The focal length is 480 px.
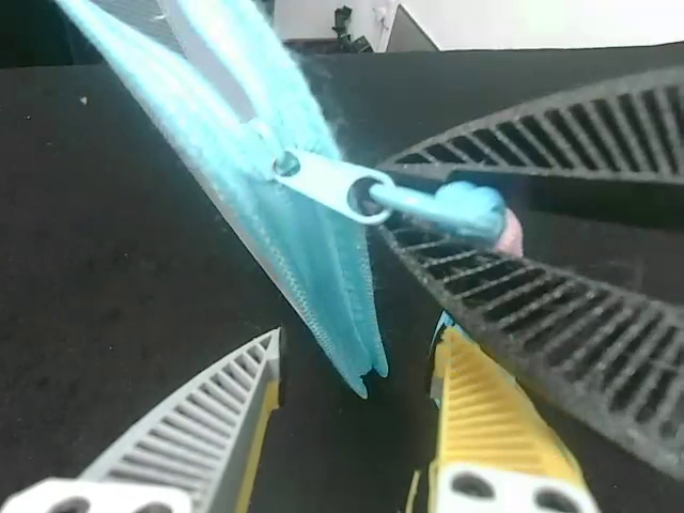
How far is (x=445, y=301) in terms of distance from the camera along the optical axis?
0.338 ft

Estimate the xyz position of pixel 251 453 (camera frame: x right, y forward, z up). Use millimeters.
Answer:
(-18, 112, -47)

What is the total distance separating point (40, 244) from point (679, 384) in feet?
1.089

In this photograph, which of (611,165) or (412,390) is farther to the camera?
(412,390)

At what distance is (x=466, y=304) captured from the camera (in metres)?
0.100

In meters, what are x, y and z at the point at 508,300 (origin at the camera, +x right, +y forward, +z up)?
(0.035, 0.097, -0.010)

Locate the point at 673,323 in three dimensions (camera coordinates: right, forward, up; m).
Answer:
(0.058, 0.082, -0.012)

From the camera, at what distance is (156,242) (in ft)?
1.046

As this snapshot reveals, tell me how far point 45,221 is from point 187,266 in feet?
0.330

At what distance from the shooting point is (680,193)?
0.292 ft

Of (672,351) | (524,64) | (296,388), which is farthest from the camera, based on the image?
(524,64)

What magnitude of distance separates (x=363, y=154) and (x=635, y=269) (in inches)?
8.57

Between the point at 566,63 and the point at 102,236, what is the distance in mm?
494

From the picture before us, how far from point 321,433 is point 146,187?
0.698ft

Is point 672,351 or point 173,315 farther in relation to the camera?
point 173,315

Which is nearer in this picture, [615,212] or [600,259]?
[615,212]

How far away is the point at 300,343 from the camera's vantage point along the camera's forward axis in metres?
0.280

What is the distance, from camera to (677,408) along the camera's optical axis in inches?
2.97

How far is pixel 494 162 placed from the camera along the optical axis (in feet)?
0.338

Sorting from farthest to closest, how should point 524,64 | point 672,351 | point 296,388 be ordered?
point 524,64 > point 296,388 > point 672,351

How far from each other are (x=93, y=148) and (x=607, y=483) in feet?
1.299

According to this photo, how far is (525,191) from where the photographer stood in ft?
0.340

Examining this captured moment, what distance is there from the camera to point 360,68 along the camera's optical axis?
1.579 ft
